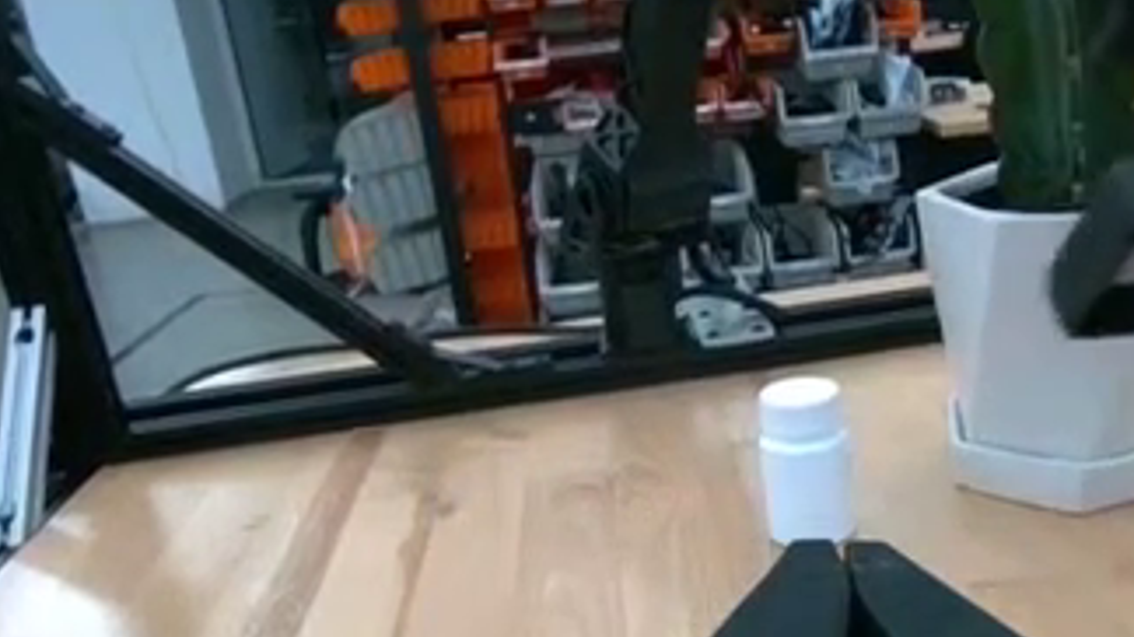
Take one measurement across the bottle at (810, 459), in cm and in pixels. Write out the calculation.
Real size ≈ 3.9 cm
Endpoints: (761, 463), (848, 457)
Size in pixels = √((848 − 761)² + (463 − 457)²) = 87 px
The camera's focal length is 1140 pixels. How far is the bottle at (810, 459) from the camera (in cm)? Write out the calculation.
Distance = focal length × real size ÷ size in pixels = 1140 × 3.9 ÷ 87 = 51.1 cm
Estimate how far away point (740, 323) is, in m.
0.78
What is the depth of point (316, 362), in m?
0.81
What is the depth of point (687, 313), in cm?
78.0
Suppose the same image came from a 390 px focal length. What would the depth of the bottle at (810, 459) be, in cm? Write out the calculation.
Distance = focal length × real size ÷ size in pixels = 390 × 3.9 ÷ 87 = 17.5 cm
